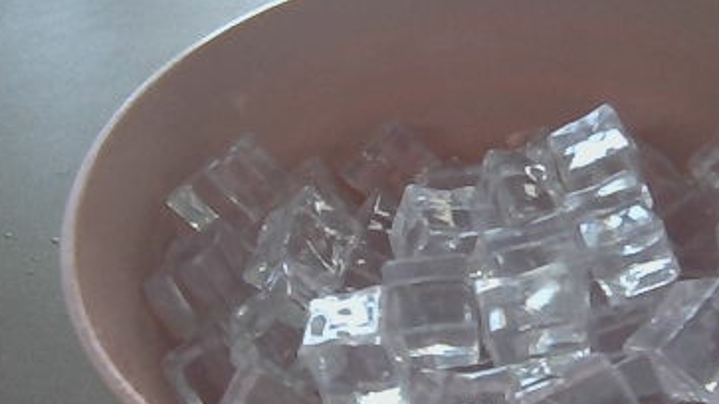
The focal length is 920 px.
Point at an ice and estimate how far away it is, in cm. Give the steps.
Location: (432, 307)
Edges: (386, 314), (477, 310)
Size in the image = √((477 - 386)² + (314 - 310)²) = 91 px
Actual size ≈ 2.3 cm
Depth = focal length × actual size / size in the image = 920 × 2.3 / 91 = 23.3 cm
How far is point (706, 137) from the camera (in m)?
0.285
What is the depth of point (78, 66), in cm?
44.4
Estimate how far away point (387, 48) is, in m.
0.287
